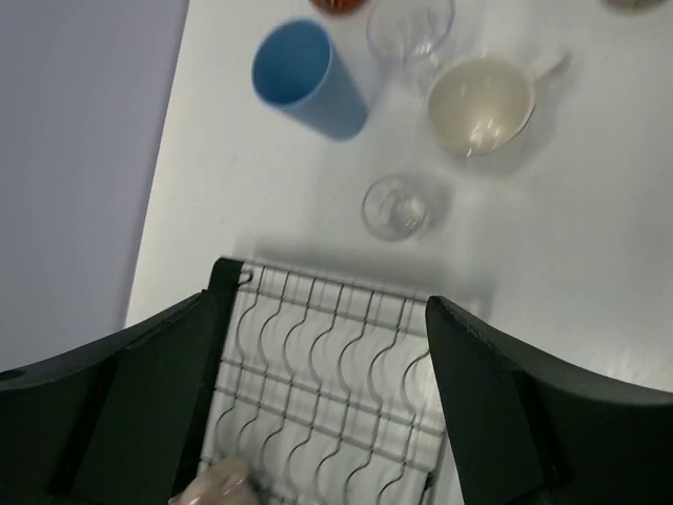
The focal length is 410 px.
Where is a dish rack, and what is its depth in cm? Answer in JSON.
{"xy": [326, 397], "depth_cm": 46.1}
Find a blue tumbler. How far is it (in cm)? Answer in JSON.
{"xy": [302, 79], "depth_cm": 44.9}
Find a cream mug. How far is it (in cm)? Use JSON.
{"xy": [480, 104], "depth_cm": 36.3}
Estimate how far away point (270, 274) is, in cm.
50.4
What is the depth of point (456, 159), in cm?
43.6
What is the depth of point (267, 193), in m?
0.531
